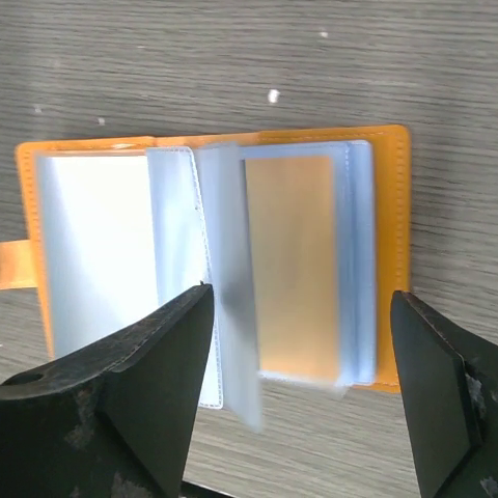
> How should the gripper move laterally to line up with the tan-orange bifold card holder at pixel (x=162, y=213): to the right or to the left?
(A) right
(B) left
B
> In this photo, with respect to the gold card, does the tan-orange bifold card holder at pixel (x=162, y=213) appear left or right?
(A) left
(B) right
A
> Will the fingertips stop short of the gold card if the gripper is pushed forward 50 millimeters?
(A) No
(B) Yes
A
